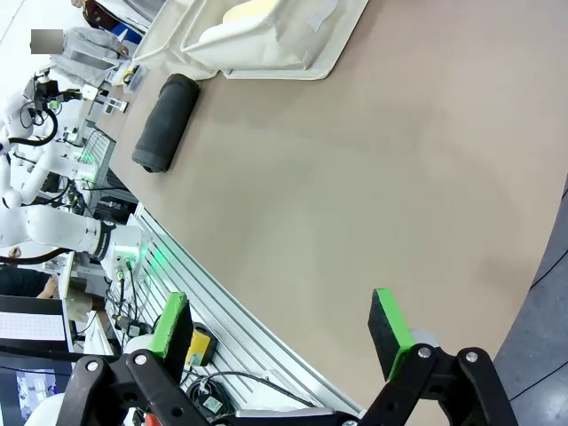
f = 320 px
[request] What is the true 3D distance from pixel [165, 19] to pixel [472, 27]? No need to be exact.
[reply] about 30 inches
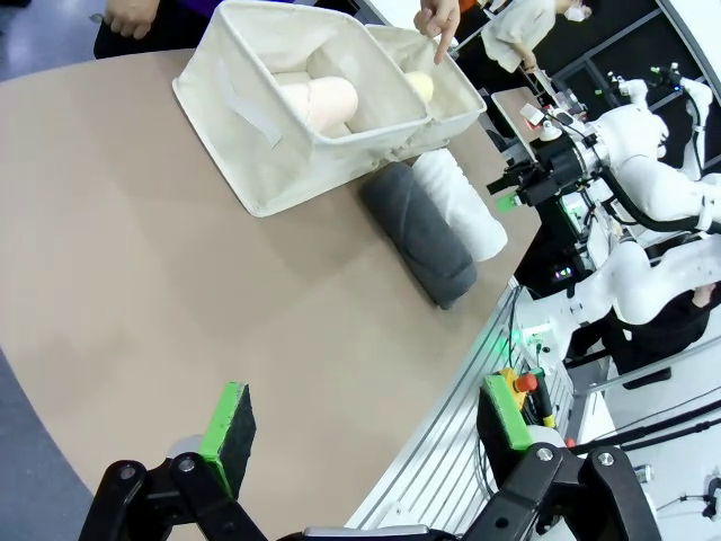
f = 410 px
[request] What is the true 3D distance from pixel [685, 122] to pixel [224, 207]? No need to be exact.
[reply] about 171 inches
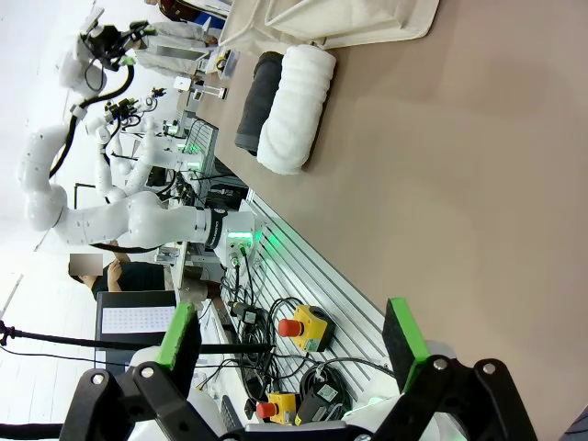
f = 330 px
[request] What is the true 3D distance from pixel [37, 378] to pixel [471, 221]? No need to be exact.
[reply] about 130 inches
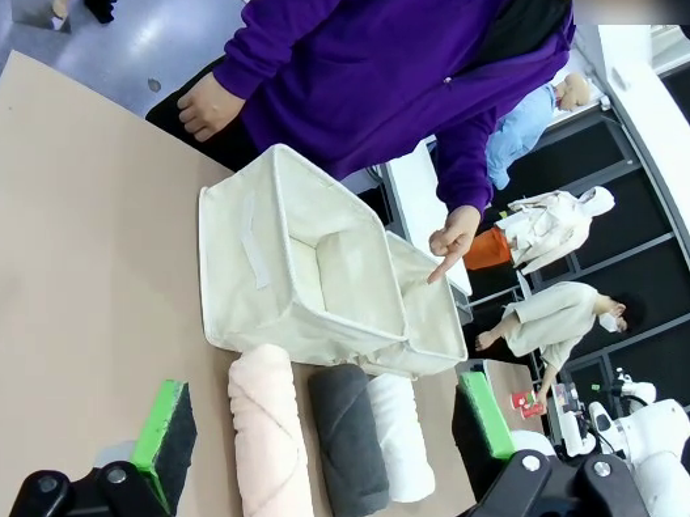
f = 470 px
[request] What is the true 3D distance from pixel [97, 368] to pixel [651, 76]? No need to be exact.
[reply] about 210 inches
